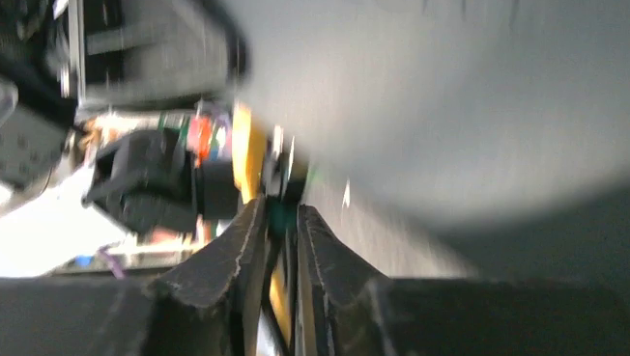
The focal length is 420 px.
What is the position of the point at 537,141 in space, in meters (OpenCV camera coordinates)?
(0.042, -0.007, 0.081)

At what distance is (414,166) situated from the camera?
3.92 inches

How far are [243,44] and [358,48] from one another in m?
0.049

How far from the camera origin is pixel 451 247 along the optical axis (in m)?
0.096

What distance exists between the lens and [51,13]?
0.230m

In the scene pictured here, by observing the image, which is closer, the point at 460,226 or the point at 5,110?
the point at 460,226

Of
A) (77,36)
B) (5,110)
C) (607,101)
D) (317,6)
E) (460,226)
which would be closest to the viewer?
(607,101)

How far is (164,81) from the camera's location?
0.514 feet

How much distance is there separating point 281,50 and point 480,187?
7.2 cm

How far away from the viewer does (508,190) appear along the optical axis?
0.282 ft

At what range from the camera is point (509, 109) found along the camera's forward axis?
0.084m

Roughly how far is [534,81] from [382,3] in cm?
4.0

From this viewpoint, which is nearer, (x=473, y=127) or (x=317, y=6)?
(x=473, y=127)

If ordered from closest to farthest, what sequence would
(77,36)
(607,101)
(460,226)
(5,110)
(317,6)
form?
(607,101) < (460,226) < (317,6) < (77,36) < (5,110)

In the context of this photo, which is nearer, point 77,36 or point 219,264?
point 219,264

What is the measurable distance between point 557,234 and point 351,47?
0.064 meters

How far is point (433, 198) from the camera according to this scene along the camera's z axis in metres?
0.097

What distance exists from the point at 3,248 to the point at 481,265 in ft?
1.312

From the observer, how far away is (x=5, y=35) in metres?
0.217

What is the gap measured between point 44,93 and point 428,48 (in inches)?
10.42

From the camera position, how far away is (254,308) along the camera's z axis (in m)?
0.094

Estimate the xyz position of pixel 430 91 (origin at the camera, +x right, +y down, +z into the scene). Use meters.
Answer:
(0.026, -0.020, 0.095)

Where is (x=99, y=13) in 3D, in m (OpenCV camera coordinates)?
(-0.093, -0.071, 0.171)
